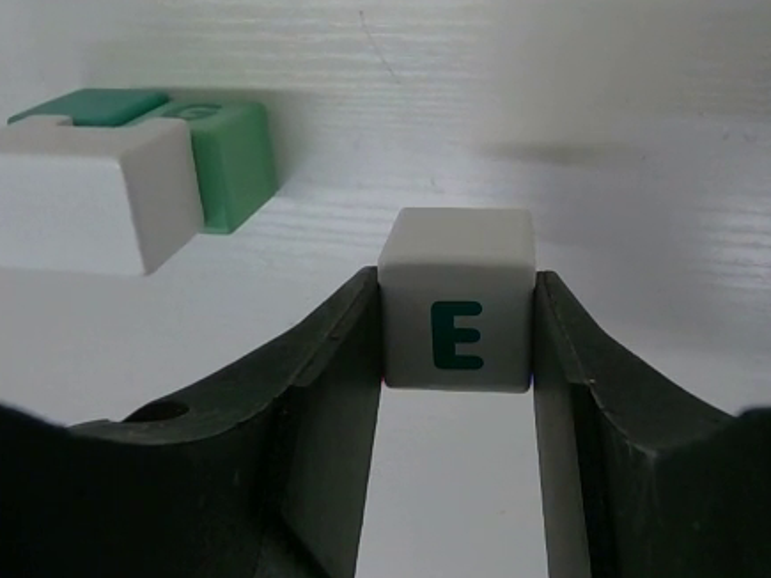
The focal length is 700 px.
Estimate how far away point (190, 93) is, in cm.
20.4
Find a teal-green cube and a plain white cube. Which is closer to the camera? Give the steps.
Teal-green cube: pixel (231, 140), depth ≈ 18.5 cm
Plain white cube: pixel (57, 194), depth ≈ 15.4 cm
Depths: 15.4 < 18.5
Answer: plain white cube
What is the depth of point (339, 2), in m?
0.187
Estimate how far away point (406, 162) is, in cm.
20.3
